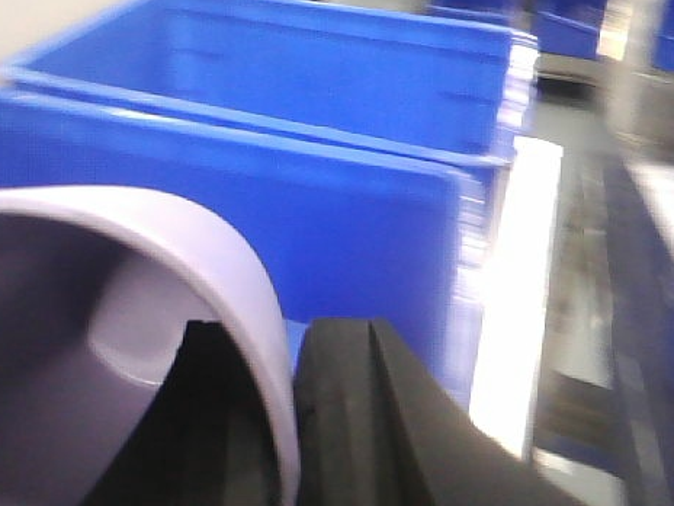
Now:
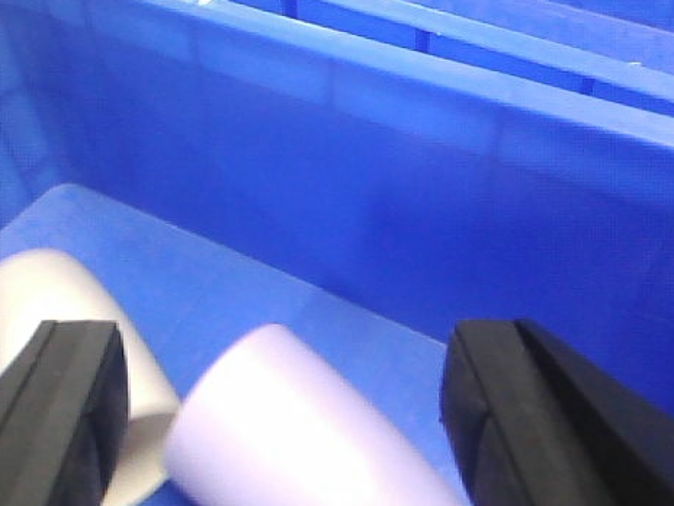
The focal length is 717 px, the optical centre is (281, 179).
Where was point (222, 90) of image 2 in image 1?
[109, 161]
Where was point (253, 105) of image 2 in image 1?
[129, 168]
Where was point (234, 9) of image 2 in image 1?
[117, 111]
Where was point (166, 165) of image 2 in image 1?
hidden
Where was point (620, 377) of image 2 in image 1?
[351, 305]
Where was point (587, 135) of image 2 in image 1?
[306, 158]
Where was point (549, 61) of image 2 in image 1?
[289, 130]
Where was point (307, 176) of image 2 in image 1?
hidden
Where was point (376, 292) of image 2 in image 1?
hidden
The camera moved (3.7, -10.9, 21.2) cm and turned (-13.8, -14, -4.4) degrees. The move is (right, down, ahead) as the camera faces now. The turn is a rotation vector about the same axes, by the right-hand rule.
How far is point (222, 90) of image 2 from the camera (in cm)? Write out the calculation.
Same point in image 1: (109, 161)
Lens distortion: small
Corrected for the turn = (109, 161) rotated by (13.8, 14, 4.4) degrees = (294, -21)
Parallax in y = -21 - 90 = -111 px
Pixels from centre = -21 - 179 = -200 px
Depth = (focal length * move down - pixels from centre * move ahead) / parallax = (717 * (-10.9) - (-200) * 21.2) / (-111) = (-7815.3 - (-4240)) / (-111) = -3575.3 / (-111) = 32.2 cm
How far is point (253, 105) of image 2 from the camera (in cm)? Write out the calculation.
Same point in image 1: (129, 168)
Lens distortion: small
Corrected for the turn = (129, 168) rotated by (13.8, 14, 4.4) degrees = (313, -13)
Parallax in y = -13 - 105 = -118 px
Pixels from centre = -13 - 179 = -192 px
Depth = (focal length * move down - pixels from centre * move ahead) / parallax = (717 * (-10.9) - (-192) * 21.2) / (-118) = (-7815.3 - (-4070.4)) / (-118) = -3744.9 / (-118) = 31.7 cm
